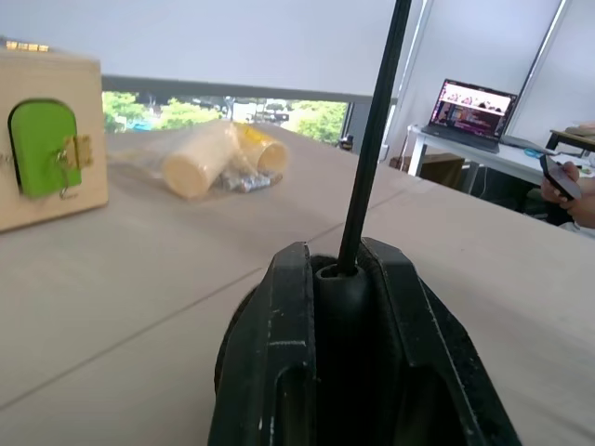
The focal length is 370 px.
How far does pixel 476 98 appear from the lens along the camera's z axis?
1449mm

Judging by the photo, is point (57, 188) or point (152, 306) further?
point (57, 188)

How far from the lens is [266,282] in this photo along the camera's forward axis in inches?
2.92

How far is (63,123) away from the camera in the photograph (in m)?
0.27

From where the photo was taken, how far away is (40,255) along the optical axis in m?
0.26

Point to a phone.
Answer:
[566, 187]

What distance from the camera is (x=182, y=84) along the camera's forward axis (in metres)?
0.79

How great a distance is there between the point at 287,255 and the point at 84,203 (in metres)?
0.30

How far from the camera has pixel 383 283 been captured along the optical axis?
70mm

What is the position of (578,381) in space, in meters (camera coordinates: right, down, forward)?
(0.198, 0.111, 0.259)

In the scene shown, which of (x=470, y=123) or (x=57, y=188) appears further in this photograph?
(x=470, y=123)

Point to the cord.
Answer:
(376, 140)

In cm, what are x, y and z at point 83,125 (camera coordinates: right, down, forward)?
(-17.1, -7.9, 29.0)

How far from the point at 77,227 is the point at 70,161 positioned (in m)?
0.05

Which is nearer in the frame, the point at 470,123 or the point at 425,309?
the point at 425,309

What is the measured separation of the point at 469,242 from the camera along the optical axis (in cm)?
44.6

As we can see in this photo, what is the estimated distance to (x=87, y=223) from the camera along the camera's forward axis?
0.31m

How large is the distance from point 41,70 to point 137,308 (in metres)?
0.18

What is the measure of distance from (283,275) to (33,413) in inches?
6.63
